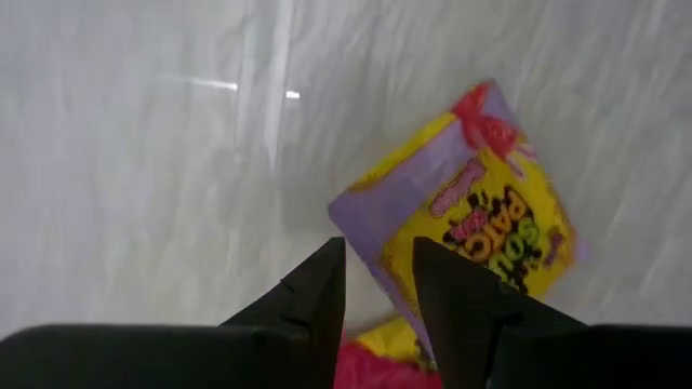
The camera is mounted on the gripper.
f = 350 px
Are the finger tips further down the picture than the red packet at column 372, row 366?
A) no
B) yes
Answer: A)
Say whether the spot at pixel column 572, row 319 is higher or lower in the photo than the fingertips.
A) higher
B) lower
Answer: B)
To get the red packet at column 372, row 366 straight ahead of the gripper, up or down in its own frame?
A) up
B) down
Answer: B)
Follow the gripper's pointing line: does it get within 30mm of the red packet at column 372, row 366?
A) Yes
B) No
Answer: B)
